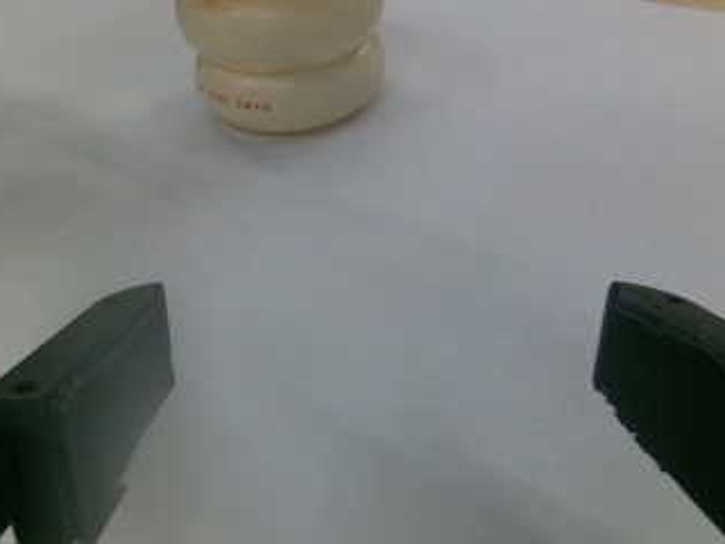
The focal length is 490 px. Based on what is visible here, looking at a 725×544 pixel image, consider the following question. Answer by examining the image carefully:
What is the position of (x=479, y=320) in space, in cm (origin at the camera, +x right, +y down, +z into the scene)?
(3.9, 1.6, 16.7)

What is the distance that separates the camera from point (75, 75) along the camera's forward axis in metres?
0.315

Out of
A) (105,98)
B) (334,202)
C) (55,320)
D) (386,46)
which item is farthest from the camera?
(386,46)

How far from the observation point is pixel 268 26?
206 millimetres

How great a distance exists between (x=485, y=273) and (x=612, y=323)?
91 mm

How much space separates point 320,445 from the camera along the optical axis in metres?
0.140

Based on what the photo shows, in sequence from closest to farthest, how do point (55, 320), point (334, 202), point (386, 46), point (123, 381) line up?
1. point (123, 381)
2. point (55, 320)
3. point (334, 202)
4. point (386, 46)

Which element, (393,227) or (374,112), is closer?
(393,227)

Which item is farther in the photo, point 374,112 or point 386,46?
point 386,46

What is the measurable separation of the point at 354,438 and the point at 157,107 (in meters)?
0.229

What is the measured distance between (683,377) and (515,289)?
10.0 cm

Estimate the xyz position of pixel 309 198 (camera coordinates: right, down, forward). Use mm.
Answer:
(-23, -32, 215)

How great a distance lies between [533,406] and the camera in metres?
0.146

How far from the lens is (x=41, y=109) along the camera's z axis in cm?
28.6

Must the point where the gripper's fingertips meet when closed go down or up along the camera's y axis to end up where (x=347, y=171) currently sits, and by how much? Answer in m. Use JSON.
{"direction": "up", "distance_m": 0.053}

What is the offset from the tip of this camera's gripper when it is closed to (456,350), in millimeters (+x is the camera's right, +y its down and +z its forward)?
(27, 19, 47)

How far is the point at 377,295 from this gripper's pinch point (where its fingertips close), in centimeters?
6.3

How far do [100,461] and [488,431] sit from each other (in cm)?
10.5

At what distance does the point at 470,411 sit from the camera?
0.145m

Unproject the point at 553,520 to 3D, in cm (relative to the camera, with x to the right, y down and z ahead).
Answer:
(4.8, 6.2, 12.5)

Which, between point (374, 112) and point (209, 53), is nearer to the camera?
point (209, 53)

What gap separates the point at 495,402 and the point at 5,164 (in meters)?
0.265

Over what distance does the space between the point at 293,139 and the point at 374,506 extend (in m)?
0.179

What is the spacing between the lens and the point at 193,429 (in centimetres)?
14.5

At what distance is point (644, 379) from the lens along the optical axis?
84mm

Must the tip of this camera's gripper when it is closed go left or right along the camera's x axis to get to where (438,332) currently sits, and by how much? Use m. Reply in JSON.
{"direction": "right", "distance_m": 0.021}

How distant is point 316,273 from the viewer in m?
0.185
